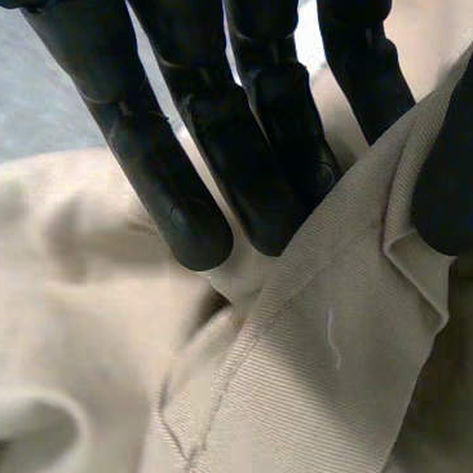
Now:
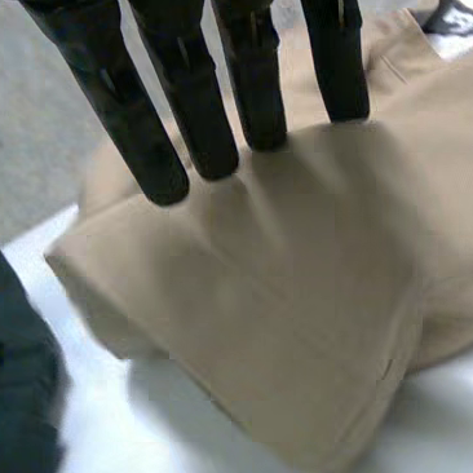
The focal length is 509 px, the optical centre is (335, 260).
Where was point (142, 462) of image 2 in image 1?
out of view
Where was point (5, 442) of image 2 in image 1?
out of view
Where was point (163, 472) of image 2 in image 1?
out of view
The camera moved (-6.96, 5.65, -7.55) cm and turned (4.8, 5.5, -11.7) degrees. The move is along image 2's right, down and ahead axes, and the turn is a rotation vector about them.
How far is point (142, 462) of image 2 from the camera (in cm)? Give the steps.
Same point in image 1: out of view, so can't triangulate
Depth by eye ≈ 20.8 cm
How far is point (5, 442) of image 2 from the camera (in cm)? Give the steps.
Same point in image 1: out of view, so can't triangulate
Depth by eye ≈ 20.9 cm
